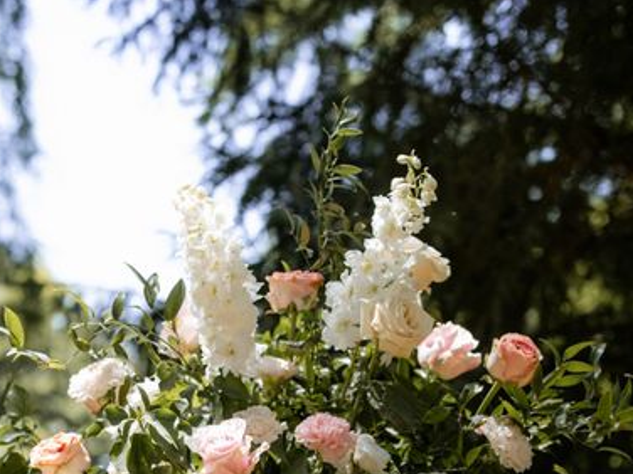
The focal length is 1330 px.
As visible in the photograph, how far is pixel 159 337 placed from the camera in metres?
1.64

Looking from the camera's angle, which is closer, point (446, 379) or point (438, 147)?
point (446, 379)

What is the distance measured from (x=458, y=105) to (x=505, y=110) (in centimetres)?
11

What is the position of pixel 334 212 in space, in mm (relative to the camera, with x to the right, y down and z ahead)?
(22, -30, 1644)

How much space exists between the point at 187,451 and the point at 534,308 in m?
1.89

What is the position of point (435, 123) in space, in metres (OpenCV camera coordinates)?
(0.28, -0.26, 3.11)

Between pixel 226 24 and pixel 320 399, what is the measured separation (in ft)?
6.62

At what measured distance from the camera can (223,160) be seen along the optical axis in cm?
332

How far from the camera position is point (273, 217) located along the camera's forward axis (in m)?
3.10

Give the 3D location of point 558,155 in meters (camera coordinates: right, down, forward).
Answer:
(0.56, -0.19, 3.10)

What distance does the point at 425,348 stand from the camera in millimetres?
1536

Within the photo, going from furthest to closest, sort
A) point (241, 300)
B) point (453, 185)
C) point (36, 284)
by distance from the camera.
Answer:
point (36, 284) > point (453, 185) > point (241, 300)

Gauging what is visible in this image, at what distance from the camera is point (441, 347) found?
1.53 meters

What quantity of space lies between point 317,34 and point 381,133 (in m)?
0.38

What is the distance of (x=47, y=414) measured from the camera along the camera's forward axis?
5.09 meters

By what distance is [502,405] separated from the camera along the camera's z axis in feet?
5.16

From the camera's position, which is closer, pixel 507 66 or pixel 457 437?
pixel 457 437

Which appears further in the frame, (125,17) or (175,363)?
(125,17)

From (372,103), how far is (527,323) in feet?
2.18

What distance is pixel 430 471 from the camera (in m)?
1.57

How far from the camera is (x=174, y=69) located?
3.42m

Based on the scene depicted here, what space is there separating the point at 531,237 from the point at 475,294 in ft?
0.59

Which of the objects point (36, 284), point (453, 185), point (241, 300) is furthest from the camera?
point (36, 284)
